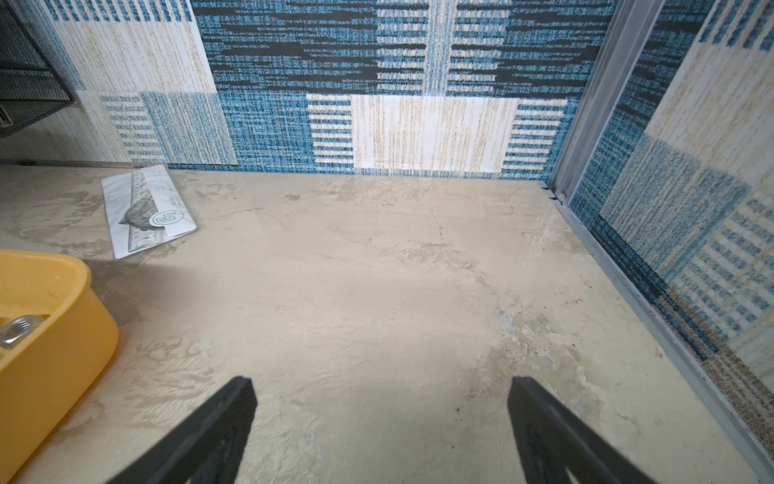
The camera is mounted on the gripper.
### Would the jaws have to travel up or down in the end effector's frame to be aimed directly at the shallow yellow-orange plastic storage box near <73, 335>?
Down.

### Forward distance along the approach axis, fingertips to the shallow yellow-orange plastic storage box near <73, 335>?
Around 7 cm.

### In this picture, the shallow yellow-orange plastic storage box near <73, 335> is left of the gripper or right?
Left.

